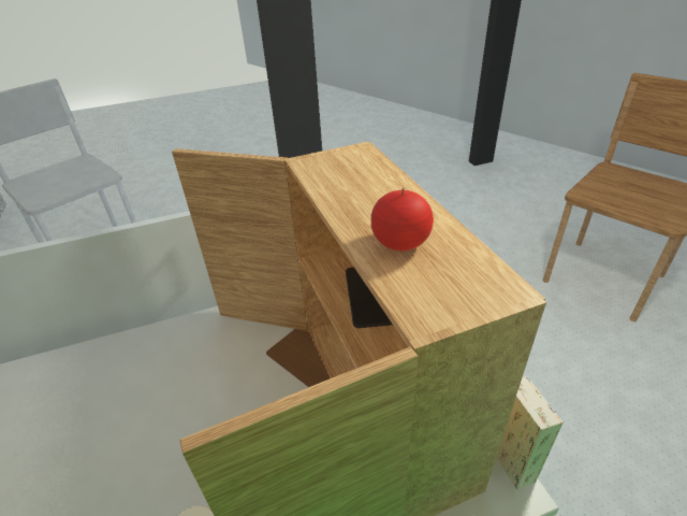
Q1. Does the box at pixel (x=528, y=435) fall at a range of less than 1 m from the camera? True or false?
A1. True.

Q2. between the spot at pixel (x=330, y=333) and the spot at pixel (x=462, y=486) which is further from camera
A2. The spot at pixel (x=330, y=333).

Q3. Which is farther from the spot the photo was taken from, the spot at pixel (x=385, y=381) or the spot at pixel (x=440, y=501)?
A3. The spot at pixel (x=440, y=501).

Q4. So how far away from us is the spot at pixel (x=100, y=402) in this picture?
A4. 0.960 m.

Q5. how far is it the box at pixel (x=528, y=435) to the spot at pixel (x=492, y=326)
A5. 0.321 m.

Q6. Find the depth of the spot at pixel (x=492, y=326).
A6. 0.491 m.

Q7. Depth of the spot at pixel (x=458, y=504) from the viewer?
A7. 0.770 m.

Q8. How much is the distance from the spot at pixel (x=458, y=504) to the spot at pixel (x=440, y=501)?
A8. 0.061 m.

